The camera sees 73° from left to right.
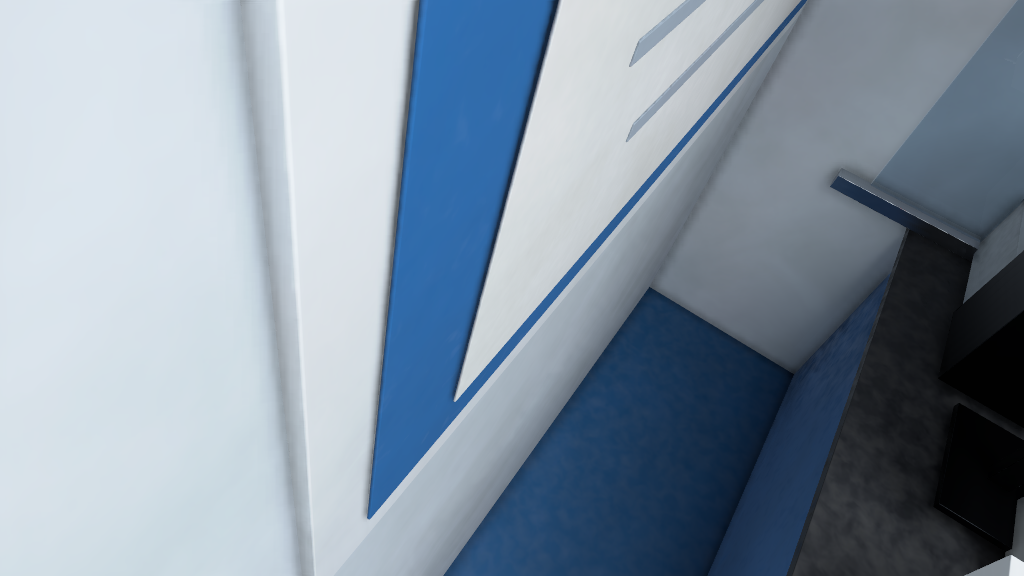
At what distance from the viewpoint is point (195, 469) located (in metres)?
0.373

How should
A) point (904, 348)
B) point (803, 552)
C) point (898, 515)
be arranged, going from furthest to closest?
point (904, 348) → point (898, 515) → point (803, 552)

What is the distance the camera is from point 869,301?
92.84 inches

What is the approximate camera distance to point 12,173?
0.623 ft

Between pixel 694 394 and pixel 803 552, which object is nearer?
pixel 803 552

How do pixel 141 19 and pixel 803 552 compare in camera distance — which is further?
pixel 803 552

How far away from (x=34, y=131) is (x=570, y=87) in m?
0.339

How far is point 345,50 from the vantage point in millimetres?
256

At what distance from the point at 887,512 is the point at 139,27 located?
5.499 ft

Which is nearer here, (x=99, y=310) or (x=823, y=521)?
(x=99, y=310)

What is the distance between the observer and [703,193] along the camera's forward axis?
2539 millimetres

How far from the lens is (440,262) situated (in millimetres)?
453

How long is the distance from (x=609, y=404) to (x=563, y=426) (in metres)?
0.211

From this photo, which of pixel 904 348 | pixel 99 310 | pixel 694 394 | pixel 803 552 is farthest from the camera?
pixel 694 394

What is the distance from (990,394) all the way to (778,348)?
3.586 feet

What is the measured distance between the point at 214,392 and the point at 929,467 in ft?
5.579

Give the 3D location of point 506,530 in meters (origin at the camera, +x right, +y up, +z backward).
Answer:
(-0.017, -0.762, -2.166)

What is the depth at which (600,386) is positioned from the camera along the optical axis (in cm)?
258.3

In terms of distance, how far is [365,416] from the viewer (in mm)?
516

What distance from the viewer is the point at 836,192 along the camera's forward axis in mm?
2261

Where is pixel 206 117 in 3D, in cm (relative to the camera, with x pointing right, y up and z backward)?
(-10.6, 5.9, -24.0)

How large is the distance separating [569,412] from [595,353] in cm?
25.1

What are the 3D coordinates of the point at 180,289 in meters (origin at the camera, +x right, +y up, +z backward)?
(-0.134, -0.001, -0.279)
